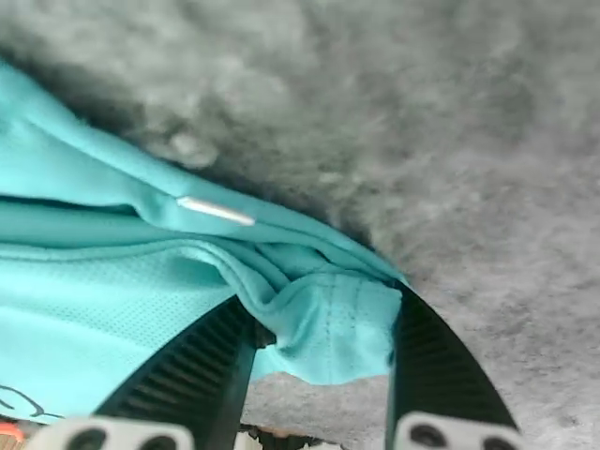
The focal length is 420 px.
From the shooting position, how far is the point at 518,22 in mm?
73

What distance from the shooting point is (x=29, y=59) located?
0.082 m

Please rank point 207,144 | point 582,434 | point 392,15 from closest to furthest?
point 392,15, point 207,144, point 582,434

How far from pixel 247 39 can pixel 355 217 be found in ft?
0.166

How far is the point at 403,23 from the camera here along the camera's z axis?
0.242 feet

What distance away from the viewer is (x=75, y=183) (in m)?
0.088

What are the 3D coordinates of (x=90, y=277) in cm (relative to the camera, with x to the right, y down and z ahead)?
(-5.4, 1.3, 10.4)

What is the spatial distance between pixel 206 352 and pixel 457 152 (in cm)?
7.2

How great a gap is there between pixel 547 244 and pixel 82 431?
0.114 m

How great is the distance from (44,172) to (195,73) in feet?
0.121

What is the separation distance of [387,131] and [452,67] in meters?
0.018

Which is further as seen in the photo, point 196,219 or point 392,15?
point 196,219

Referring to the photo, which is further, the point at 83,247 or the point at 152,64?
the point at 83,247

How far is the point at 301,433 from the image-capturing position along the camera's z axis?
244 mm

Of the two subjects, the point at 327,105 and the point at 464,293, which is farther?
the point at 464,293

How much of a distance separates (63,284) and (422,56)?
9.8cm

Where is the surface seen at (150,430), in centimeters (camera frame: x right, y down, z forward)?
(-2.7, 3.5, 7.3)

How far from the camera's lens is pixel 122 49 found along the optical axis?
8.0 cm

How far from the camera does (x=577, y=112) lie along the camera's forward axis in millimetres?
84

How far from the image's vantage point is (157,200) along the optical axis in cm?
9.5

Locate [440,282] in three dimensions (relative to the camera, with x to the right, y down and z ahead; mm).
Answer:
(40, 17, 128)

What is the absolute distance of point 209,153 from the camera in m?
0.096

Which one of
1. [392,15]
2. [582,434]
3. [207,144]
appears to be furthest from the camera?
[582,434]
